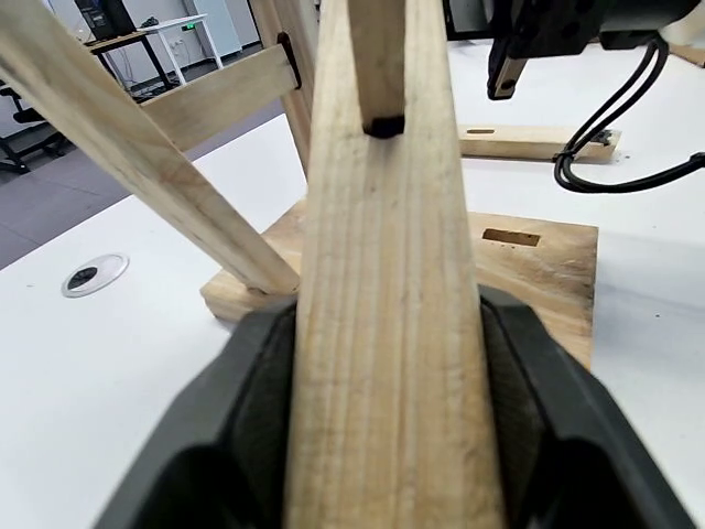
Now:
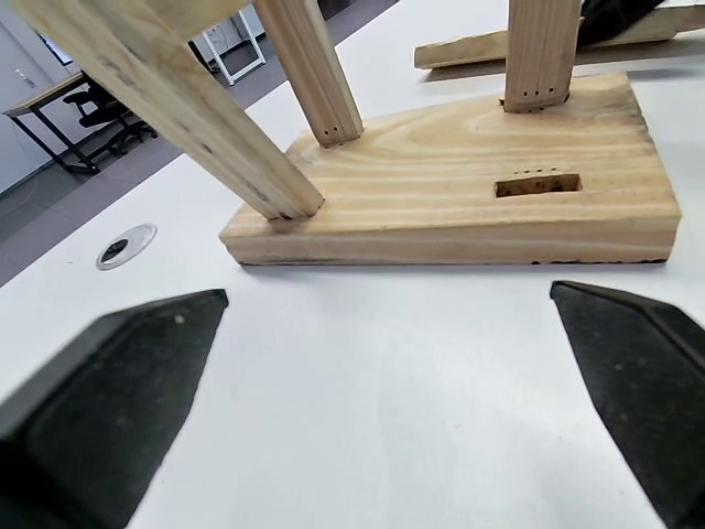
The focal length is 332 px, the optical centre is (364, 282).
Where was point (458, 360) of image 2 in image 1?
hidden
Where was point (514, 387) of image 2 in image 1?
hidden
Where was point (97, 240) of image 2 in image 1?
[61, 266]
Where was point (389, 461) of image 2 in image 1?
hidden
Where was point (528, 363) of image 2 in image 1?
hidden
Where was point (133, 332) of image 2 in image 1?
on the gripper
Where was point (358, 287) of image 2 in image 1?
hidden
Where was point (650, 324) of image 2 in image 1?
on the gripper
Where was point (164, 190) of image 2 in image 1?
[134, 220]
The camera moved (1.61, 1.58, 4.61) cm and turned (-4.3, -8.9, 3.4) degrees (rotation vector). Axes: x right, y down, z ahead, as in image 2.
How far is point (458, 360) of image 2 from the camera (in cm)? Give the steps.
In image 1: hidden, so can't triangulate
Depth by eye ≈ 15.0 cm
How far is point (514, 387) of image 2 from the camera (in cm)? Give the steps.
In image 1: hidden, so can't triangulate
Depth by eye ≈ 13.7 cm
